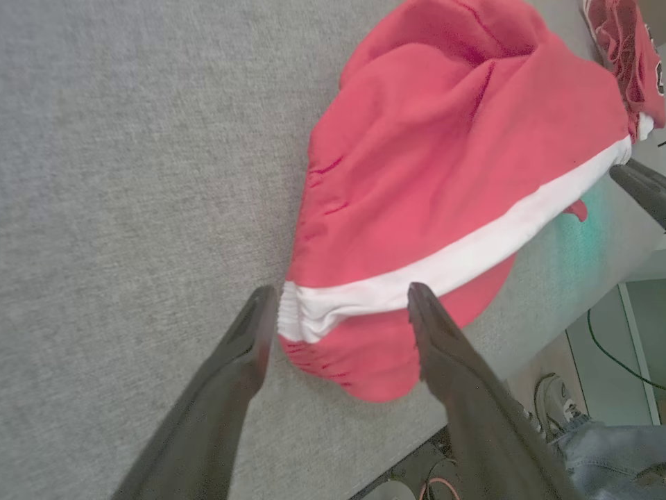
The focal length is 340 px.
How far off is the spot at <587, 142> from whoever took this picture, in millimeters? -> 199 millimeters
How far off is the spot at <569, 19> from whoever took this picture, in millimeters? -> 338 millimeters
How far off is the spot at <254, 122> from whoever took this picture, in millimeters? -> 145 millimeters
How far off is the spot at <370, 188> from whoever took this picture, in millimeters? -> 130 millimeters
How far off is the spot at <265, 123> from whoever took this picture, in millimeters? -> 147 millimeters
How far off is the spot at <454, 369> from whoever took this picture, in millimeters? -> 73 millimeters
